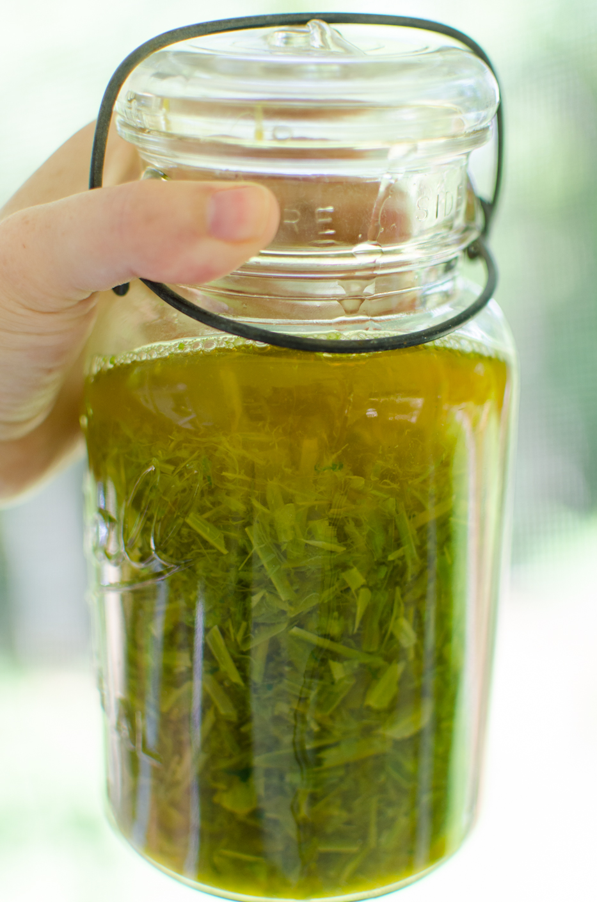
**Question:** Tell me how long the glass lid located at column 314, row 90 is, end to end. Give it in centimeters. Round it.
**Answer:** 8

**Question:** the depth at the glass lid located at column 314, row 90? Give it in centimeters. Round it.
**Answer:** 23

